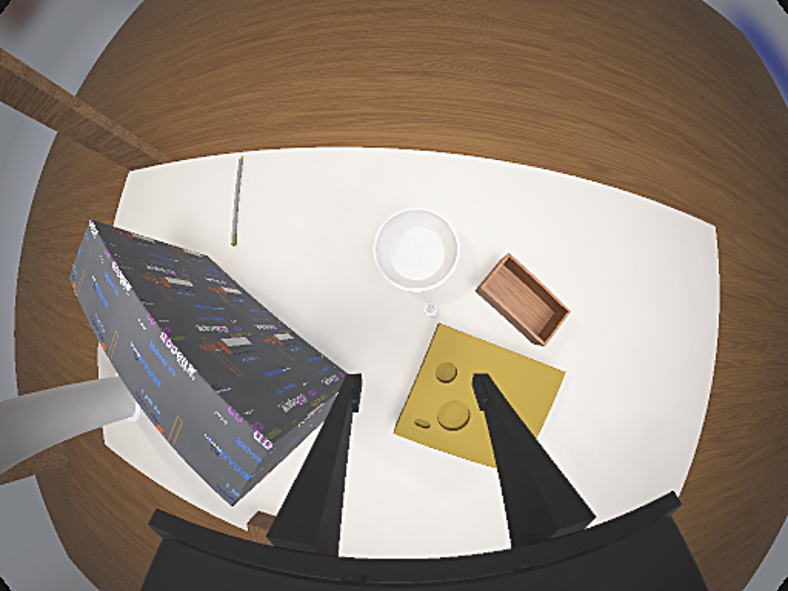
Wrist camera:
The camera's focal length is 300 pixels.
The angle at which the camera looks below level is 83 degrees.
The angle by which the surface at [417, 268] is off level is 0 degrees.
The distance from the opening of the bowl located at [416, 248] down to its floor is 22 mm.
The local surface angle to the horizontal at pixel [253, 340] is 90 degrees.
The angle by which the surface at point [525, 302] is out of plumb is 90 degrees.
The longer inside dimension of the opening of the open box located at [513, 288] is 83 mm.
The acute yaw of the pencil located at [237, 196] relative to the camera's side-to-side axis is 86 degrees.
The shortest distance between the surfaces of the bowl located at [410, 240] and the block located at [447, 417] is 34 mm.
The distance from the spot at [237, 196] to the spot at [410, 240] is 240 mm.
